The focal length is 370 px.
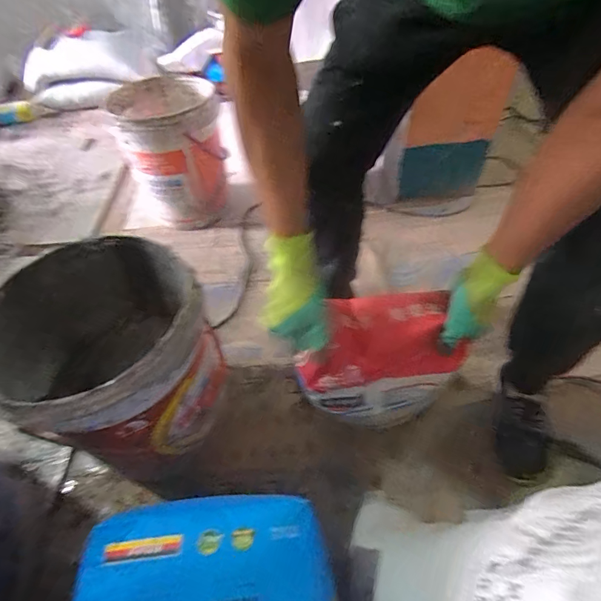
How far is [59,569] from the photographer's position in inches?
23.39

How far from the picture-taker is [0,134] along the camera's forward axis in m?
1.46

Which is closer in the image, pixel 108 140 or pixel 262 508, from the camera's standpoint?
pixel 262 508

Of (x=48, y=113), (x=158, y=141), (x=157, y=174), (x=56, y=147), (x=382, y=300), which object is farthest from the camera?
(x=48, y=113)

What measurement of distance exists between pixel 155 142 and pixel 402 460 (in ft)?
3.04

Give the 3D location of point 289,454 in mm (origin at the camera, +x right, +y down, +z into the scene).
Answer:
(-20, 291, 695)

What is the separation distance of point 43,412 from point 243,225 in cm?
82.6

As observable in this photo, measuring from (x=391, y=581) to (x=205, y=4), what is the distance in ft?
6.77

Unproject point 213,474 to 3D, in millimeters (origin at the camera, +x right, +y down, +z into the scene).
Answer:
(-160, 320, 677)

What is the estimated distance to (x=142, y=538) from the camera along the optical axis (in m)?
0.42

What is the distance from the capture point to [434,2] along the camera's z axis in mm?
416

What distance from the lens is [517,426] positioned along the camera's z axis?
0.69 metres

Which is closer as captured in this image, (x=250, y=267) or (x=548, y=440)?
(x=548, y=440)

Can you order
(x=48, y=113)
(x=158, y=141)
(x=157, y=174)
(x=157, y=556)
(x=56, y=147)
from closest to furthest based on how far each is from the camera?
(x=157, y=556), (x=158, y=141), (x=157, y=174), (x=56, y=147), (x=48, y=113)

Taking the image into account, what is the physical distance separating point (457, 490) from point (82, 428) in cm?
61.0

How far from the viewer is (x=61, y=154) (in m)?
1.42

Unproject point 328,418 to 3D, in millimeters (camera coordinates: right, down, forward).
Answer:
(55, 232, 720)

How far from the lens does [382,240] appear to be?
1.05m

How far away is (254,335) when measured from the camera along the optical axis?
86.5 cm

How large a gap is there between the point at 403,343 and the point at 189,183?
0.78 m

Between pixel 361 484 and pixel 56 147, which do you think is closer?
pixel 361 484

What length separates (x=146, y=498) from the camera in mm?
686

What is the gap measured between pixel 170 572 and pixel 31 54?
1.96 meters
